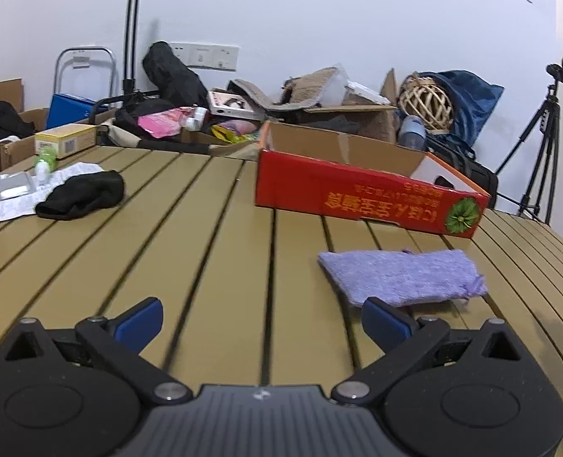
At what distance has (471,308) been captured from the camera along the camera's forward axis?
0.872 ft

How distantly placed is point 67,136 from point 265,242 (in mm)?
428

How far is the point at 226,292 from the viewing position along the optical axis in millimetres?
239

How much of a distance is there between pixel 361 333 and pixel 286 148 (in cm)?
42.8

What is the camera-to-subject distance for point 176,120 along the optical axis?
72.0 cm

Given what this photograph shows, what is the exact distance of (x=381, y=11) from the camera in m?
0.89

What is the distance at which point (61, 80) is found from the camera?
3.128 feet

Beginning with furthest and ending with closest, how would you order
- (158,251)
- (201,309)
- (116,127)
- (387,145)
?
1. (116,127)
2. (387,145)
3. (158,251)
4. (201,309)

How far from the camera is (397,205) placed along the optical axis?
38.3 cm

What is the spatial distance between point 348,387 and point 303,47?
1124mm

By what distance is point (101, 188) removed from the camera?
314 millimetres

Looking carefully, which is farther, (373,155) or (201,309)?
(373,155)

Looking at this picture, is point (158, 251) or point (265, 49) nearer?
point (158, 251)

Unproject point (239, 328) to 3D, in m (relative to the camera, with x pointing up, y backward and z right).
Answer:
(-0.070, -0.208, -0.028)

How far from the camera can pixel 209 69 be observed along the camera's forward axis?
993mm

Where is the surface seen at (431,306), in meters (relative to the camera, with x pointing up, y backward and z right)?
(-0.072, -0.257, 0.138)

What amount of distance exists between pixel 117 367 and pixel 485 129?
56.61 inches

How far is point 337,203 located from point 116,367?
0.34 m

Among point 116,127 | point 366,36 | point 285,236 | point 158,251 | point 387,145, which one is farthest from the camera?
point 366,36

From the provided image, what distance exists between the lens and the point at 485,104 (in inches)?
32.94

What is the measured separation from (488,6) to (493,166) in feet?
2.37

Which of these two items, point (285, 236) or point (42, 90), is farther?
point (42, 90)

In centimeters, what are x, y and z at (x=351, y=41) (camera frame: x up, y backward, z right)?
(66.3, -94.6, 25.8)
